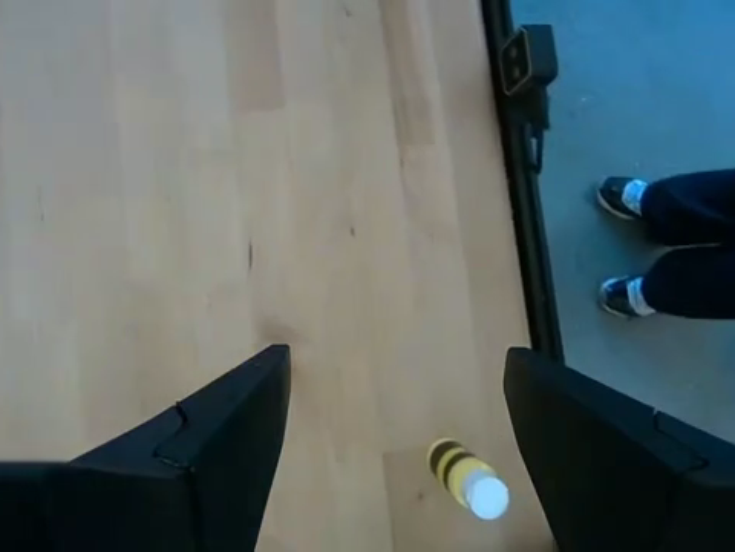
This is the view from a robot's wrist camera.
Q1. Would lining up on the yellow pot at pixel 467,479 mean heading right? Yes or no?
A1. yes

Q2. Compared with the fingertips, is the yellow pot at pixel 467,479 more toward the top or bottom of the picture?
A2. The yellow pot at pixel 467,479 is nearer the bottom of the picture than the fingertips.

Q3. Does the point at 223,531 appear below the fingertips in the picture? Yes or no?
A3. Yes.

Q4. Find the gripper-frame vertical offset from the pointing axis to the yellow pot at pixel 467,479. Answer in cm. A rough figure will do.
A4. It's 19 cm down in the gripper's frame.

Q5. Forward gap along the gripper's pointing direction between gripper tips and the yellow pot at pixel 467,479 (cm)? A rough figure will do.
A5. Looks like 17 cm.

